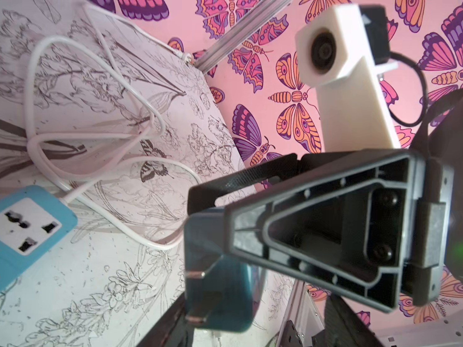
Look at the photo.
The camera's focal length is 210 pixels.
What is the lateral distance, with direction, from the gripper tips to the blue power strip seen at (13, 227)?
left by 192 mm

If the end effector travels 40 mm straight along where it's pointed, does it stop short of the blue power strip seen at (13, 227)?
yes

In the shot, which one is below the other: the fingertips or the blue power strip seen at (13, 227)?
the fingertips

